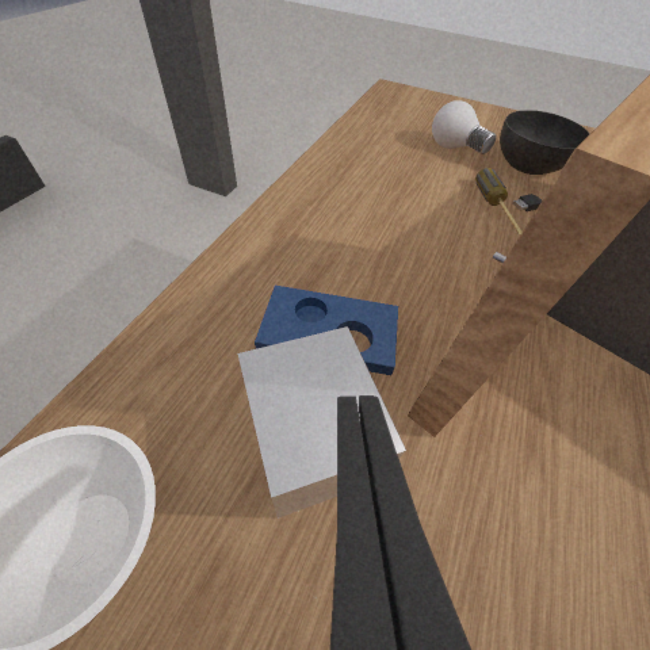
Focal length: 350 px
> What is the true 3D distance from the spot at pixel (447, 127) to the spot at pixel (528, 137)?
approximately 130 millimeters
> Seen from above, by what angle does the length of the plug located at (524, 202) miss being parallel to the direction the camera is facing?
approximately 63 deg
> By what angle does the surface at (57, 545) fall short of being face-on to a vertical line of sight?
approximately 0 deg
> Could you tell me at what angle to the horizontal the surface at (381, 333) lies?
approximately 0 deg
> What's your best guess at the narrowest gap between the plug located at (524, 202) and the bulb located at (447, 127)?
approximately 83 millimeters
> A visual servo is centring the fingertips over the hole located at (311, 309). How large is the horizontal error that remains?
approximately 133 millimeters
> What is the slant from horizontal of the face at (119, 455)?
approximately 65 deg
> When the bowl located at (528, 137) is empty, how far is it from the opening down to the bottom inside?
approximately 39 millimeters
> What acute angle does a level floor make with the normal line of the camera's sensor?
approximately 53 deg
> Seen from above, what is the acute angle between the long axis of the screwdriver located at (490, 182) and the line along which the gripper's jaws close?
approximately 86 deg
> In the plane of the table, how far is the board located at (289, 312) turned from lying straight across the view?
approximately 10 deg
